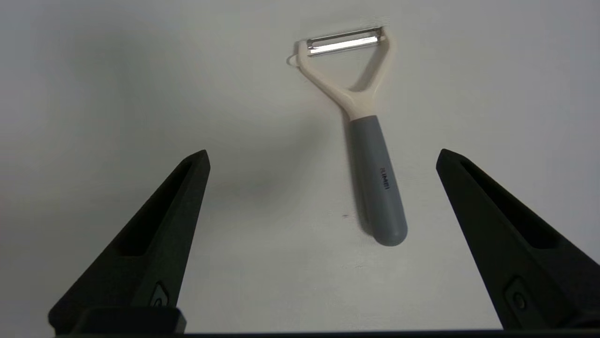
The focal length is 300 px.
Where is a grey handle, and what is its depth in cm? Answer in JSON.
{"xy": [384, 208], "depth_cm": 18.7}
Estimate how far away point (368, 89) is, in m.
0.198
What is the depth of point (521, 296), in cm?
7.5
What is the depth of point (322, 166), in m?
0.203
